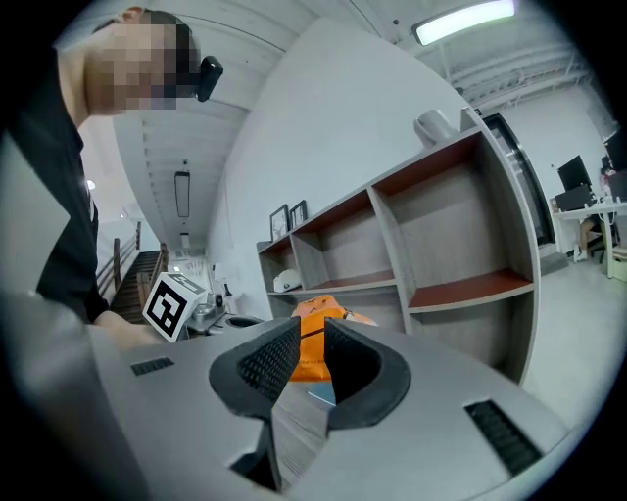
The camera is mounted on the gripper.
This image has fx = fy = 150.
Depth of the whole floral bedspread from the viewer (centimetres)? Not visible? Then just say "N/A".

N/A

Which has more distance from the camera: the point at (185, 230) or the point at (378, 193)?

The point at (185, 230), it's more distant.

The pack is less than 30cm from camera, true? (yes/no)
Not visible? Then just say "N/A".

yes

